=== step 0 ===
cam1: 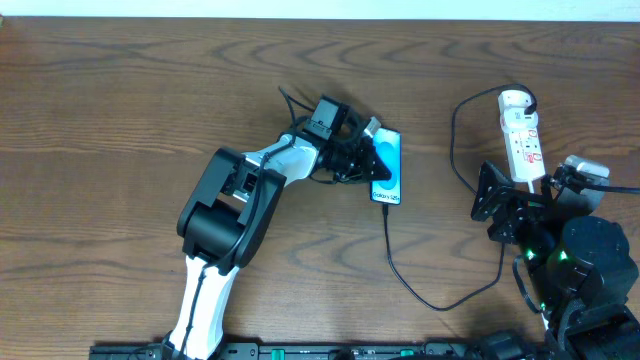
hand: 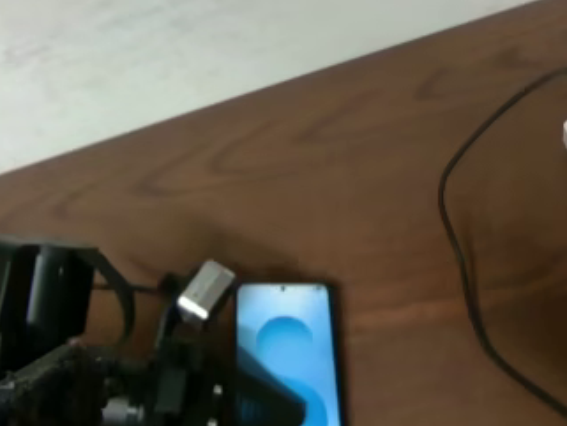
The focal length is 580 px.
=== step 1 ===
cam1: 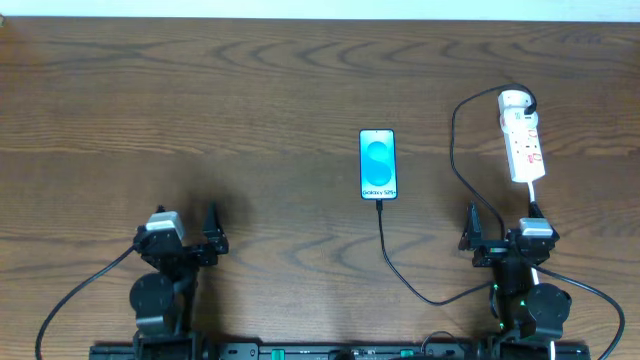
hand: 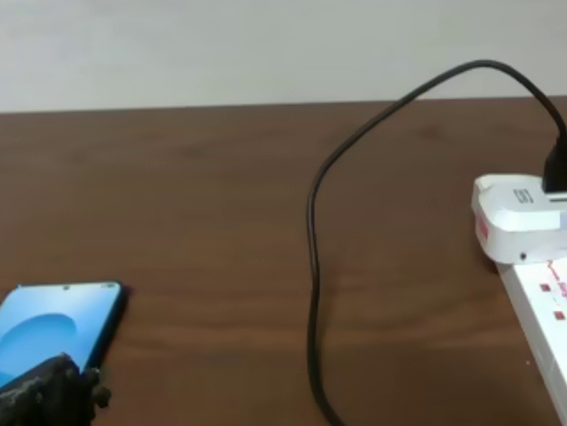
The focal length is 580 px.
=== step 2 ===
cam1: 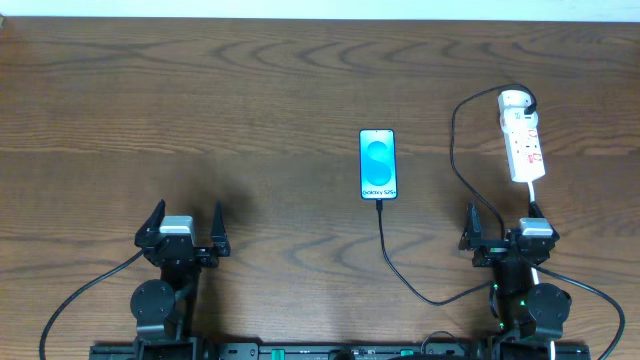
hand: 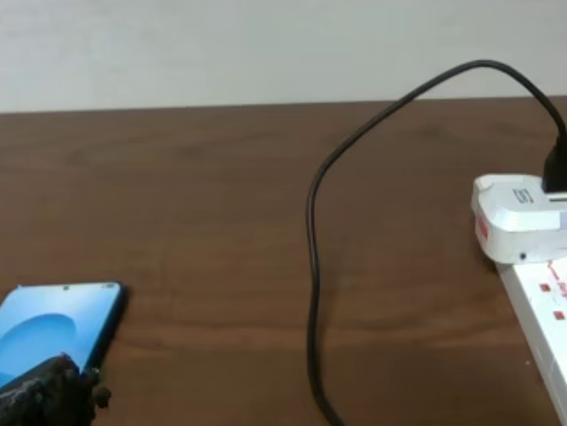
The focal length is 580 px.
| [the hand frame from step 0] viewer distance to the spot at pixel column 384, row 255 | 0.494 metres. |
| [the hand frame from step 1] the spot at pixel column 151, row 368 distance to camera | 0.323 metres. |
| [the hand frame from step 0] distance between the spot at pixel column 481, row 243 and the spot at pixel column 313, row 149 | 0.213 metres. |
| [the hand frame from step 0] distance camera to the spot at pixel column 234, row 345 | 0.480 metres. |
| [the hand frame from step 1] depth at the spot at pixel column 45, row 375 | 0.090 metres. |
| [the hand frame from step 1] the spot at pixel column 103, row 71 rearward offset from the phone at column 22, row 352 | 0.293 metres. |
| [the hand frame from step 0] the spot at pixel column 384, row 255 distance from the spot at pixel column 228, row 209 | 0.181 metres. |
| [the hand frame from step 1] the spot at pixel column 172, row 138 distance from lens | 0.547 metres. |
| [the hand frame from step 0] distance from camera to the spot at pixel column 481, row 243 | 0.462 metres. |
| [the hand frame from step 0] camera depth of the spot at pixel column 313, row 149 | 0.603 metres. |
